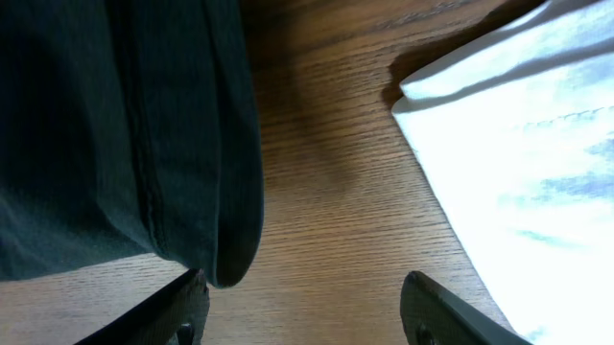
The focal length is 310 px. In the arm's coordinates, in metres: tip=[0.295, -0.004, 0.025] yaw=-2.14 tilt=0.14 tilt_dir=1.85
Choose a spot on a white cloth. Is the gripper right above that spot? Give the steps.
White cloth: pixel (504, 110)
Going straight down, the gripper lands at: (312, 214)
Offset right in the image ~ 0.054 m
Offset up in the image ~ 0.050 m
Image right, in the arm's axes = (cos(yaw), sin(yaw)) = (cos(-2.14), sin(-2.14)) = (-0.539, -0.842)
Image up, in the arm's axes = (-sin(yaw), cos(yaw)) = (0.842, -0.539)
Move = offset right * image right + offset up * image up = 0.054 * (-0.539, -0.842) + 0.050 * (0.842, -0.539) = (0.013, -0.072) m
Goal = tip + move = (0.295, -0.004) + (0.013, -0.072) = (0.308, -0.076) m
Length of the move = sqrt(0.013**2 + (-0.072)**2) = 0.073 m
Lined up (within 0.02 m)? 0.073 >= 0.02, so no
